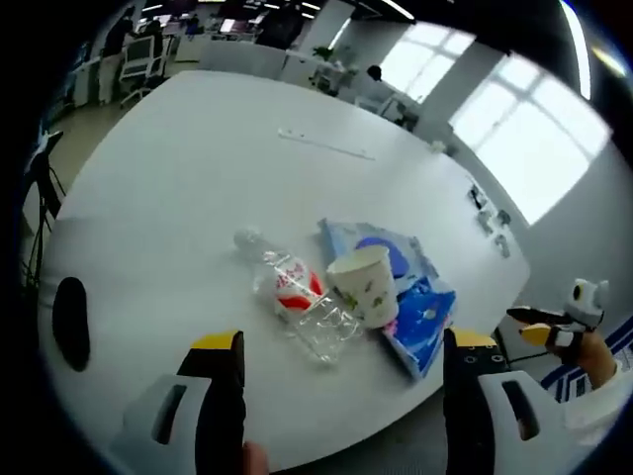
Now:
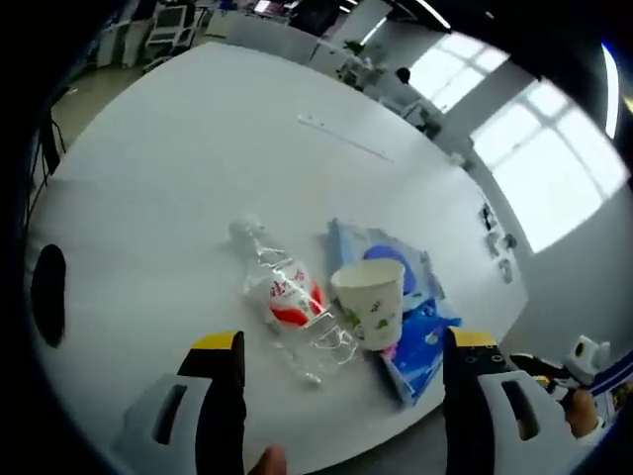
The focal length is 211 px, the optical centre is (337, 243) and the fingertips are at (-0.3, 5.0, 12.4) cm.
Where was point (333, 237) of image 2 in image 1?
[325, 234]
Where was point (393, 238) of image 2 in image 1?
[380, 229]
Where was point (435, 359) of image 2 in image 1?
[435, 331]
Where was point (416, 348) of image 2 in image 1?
[416, 324]
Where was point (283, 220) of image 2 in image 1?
[278, 225]
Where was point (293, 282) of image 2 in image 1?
[293, 274]
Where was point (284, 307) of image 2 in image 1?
[290, 295]
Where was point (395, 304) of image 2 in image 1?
[385, 282]
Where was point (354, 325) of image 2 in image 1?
[353, 306]
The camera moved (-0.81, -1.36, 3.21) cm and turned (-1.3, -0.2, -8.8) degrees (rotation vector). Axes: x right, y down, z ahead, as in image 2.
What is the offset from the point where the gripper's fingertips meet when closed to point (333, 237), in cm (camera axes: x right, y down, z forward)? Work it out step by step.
Same point in image 1: (325, 234)
Lens distortion: small
Without the rotation = (325, 234) rotated by (1.3, 0.2, 8.8) degrees = (328, 228)
Shift in y = 228 - 237 = -9 px, too small to triangulate
Depth ≈ 27.0 cm
Right of the camera = (x - centre x) · depth / focal length = (333 - 337) · 27.0 / 211 = -0.5 cm
Down from the camera = (y - centre y) · depth / focal length = (237 - 243) · 27.0 / 211 = -0.8 cm
Offset = (right, down, depth) - fingertips = (-0.5, -0.8, 27.0) - (-0.3, 5.0, 12.4) = (-0.2, -5.8, 14.6) cm
Between the fingers? no
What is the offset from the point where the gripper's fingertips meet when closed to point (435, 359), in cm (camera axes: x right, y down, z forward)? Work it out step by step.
Same point in image 1: (435, 331)
Lens distortion: too large to triangulate
Depth ≈ 21.8 cm
Right of the camera ≈ 12.5 cm
Down from the camera ≈ 14.8 cm
Offset = (right, down, depth) - fingertips = (12.5, 14.8, 21.8) - (-0.3, 5.0, 12.4) = (12.8, 9.8, 9.4) cm
Between the fingers? no
